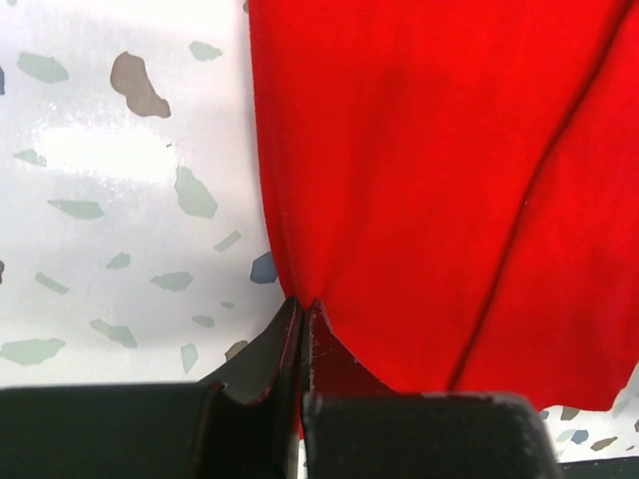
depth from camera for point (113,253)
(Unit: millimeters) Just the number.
131
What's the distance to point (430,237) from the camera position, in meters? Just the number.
0.154
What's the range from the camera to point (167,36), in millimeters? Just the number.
108
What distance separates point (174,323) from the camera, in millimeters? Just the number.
148
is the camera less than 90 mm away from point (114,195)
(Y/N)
N.
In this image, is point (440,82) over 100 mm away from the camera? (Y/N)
Y.
